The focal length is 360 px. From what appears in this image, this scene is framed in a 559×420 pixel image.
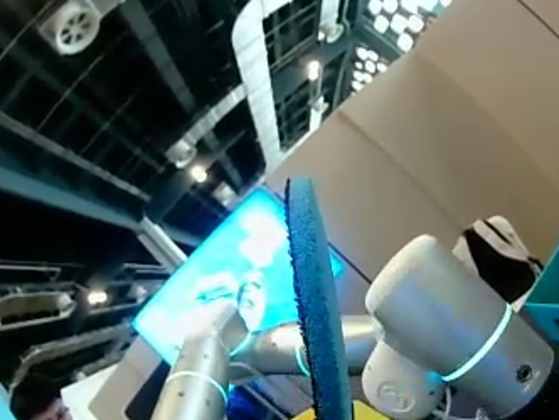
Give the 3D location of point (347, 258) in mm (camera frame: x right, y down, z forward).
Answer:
(399, 285, 2040)

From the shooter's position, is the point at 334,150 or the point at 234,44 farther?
the point at 234,44

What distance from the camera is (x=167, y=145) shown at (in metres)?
5.96

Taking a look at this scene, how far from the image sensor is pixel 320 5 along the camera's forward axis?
5.35 m

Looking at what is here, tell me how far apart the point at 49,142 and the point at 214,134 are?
3.24m

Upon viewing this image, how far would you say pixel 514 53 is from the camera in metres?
1.76

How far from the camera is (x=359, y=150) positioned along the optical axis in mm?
2139

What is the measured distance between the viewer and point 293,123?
7.29m

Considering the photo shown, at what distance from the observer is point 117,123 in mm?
5235

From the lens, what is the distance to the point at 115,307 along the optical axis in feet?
22.75

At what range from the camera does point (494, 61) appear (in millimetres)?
1903

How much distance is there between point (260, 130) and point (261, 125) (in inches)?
5.23

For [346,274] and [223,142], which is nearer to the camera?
[346,274]

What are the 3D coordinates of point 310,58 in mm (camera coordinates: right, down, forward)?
(485, -2929, 6381)

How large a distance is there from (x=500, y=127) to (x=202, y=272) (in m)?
2.17

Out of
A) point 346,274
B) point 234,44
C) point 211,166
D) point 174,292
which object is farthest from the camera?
point 211,166

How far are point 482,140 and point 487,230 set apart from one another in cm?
77.6

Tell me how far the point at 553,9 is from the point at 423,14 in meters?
4.16

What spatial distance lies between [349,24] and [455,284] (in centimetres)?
698.1

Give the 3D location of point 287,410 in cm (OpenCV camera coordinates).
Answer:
(1.2, 125.3, 199.0)

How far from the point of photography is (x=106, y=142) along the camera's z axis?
5.34m

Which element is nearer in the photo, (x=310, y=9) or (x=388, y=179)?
(x=388, y=179)

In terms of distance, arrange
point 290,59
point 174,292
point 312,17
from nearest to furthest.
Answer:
point 174,292 < point 312,17 < point 290,59
